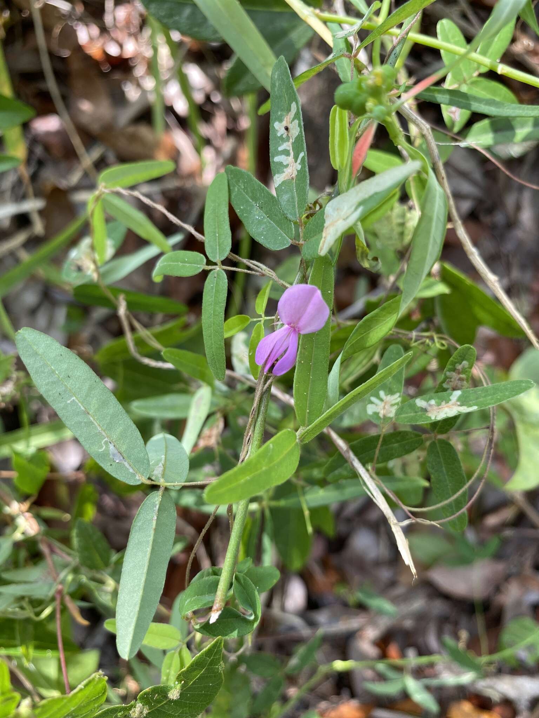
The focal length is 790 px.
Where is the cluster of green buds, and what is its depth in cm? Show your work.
Location: (368, 94)
Opposite edges: (341, 108), (394, 78)
Span in pixels = √((394 - 341)² + (108 - 78)²) = 61 px
Real span ≈ 1.2 cm
Depth = focal length · real span / span in pixels = 790 · 1.2 / 61 = 15.5 cm
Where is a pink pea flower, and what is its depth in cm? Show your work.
Location: (296, 323)
Opposite edges: (265, 371), (316, 286)
Span in pixels = √((316 - 265)² + (371 - 286)²) = 99 px
Real span ≈ 2.1 cm
Depth = focal length · real span / span in pixels = 790 · 2.1 / 99 = 16.8 cm
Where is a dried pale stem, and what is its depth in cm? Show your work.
Location: (198, 235)
Opposite edges: (102, 190), (287, 286)
Span in pixels = √((287 - 102)² + (286 - 190)²) = 208 px
Real span ≈ 5.4 cm
Depth = focal length · real span / span in pixels = 790 · 5.4 / 208 = 20.5 cm
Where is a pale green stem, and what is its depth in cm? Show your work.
Location: (242, 505)
Opposite edges: (214, 621), (264, 373)
Span in pixels = √((264 - 214)² + (621 - 373)²) = 253 px
Real span ≈ 5.6 cm
Depth = focal length · real span / span in pixels = 790 · 5.6 / 253 = 17.5 cm
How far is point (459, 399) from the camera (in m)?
0.183
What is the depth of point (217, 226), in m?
0.200
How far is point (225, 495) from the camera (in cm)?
14.8
